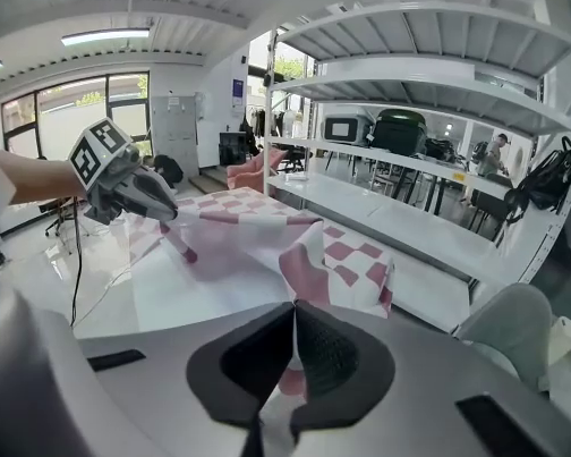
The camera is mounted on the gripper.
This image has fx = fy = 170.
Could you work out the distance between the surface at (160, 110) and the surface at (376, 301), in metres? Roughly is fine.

4.19 m.

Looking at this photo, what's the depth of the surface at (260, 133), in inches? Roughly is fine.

177 in.

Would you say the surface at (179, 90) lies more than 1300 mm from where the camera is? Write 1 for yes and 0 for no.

1

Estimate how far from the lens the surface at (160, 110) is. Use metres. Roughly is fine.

2.51 m.

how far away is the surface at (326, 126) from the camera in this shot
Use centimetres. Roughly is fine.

102 cm.

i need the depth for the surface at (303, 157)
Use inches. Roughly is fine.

111 in.

